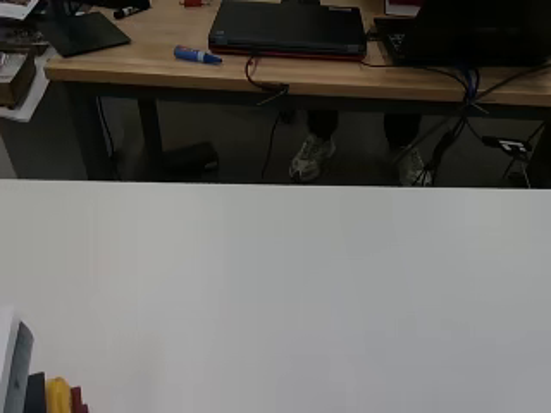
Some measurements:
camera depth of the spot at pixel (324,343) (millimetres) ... 522
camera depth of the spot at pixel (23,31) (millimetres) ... 1585
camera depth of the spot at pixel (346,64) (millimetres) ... 1191
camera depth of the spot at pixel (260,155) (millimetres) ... 2187
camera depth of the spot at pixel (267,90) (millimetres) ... 1139
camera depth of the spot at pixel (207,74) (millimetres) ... 1138
